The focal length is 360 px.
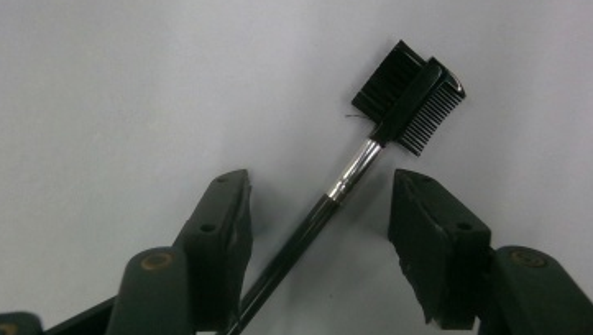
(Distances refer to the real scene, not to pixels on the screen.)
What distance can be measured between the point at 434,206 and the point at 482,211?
4.6 centimetres

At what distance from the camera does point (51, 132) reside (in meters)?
0.10

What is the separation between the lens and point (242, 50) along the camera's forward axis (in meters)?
0.10

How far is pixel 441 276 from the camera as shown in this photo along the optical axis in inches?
2.64

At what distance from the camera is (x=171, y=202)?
0.342ft

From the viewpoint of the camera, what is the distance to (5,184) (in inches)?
3.98

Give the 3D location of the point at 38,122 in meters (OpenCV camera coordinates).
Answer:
(-0.074, -0.013, 0.101)

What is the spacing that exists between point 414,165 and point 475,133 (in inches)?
0.82

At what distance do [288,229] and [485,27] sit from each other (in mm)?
84

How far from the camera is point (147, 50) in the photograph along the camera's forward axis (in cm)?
10.2

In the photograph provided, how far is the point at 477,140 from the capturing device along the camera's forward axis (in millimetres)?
109

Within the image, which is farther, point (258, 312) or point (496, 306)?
point (258, 312)

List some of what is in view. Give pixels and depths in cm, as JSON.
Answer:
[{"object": "small black brow comb", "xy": [411, 102], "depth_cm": 10.2}]

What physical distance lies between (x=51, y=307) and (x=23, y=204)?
0.03 m

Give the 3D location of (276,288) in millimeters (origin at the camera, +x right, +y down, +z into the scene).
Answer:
(-6, 37, 107)

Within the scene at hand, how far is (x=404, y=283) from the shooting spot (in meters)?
0.11

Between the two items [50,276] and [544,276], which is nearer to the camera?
[544,276]
